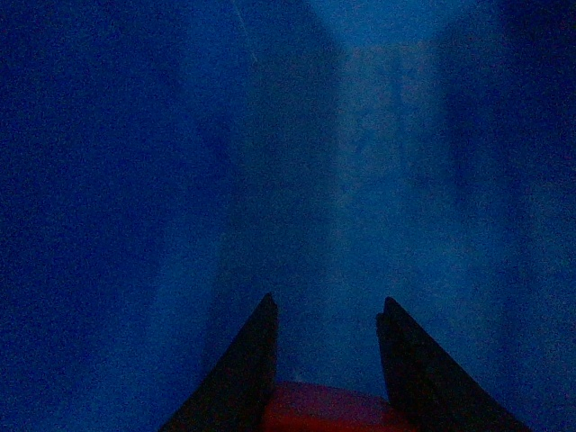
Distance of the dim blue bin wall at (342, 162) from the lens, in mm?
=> 262 mm.
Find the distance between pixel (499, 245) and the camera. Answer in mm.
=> 220 mm.
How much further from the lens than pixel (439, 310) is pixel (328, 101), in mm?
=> 71 mm.
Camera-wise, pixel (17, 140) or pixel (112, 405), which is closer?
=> Pixel (17, 140).
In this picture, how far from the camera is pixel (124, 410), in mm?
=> 155 mm.
